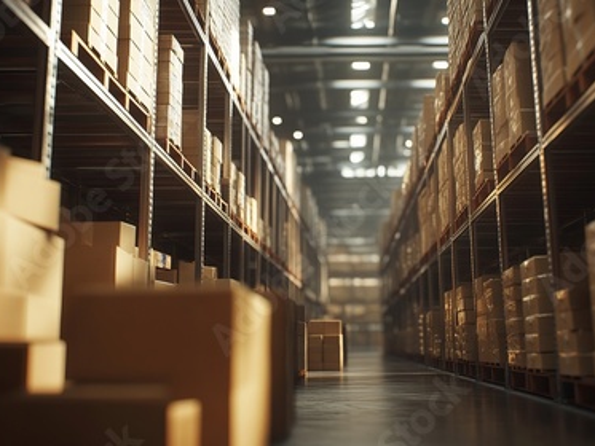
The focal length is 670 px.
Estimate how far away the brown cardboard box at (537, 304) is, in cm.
526.2
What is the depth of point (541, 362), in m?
5.301
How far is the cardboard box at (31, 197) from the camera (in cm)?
303.7
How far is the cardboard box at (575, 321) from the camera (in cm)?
447.7
